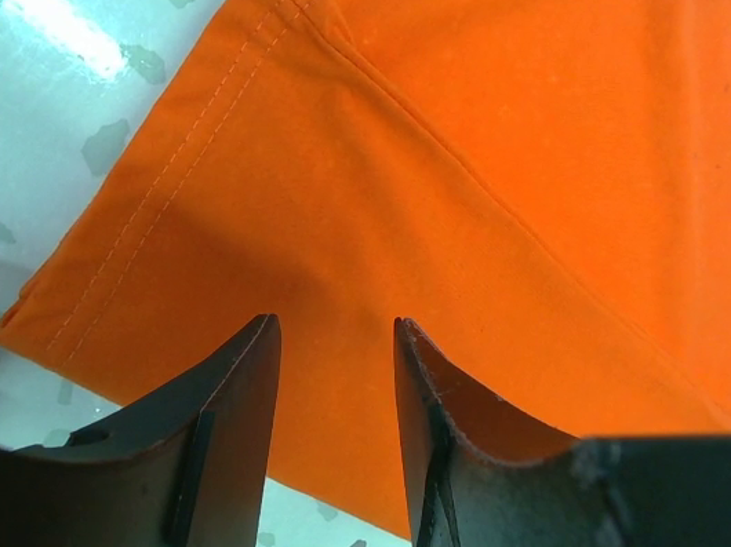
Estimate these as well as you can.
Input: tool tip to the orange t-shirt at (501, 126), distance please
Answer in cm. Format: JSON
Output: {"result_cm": 10.1}
